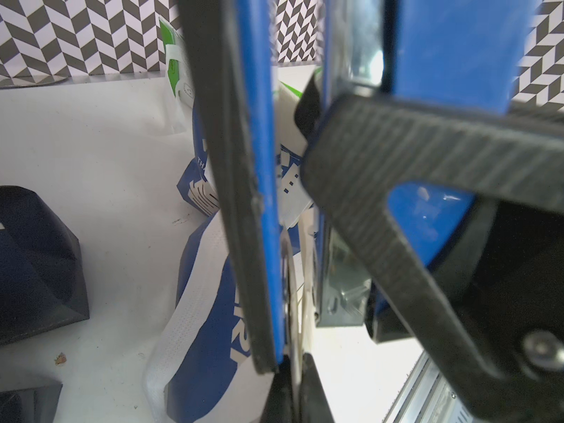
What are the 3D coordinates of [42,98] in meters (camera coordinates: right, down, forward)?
(-0.384, -0.168, 0.396)

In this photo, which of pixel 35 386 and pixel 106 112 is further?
pixel 106 112

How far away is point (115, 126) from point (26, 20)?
0.488 ft

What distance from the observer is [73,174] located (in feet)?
1.158

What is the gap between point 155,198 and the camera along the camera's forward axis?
0.379 m

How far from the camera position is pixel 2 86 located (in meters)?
0.382

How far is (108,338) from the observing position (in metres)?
0.272

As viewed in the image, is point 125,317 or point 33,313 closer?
point 33,313

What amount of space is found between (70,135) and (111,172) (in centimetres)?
8.6

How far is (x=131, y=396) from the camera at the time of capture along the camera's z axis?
10.04 inches

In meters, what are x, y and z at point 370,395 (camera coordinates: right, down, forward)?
(0.137, 0.270, 0.352)

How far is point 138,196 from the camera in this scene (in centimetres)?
37.1

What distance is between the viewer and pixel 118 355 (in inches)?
10.55

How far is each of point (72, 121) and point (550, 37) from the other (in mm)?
888

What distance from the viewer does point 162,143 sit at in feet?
1.438

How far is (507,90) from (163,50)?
23.06 inches
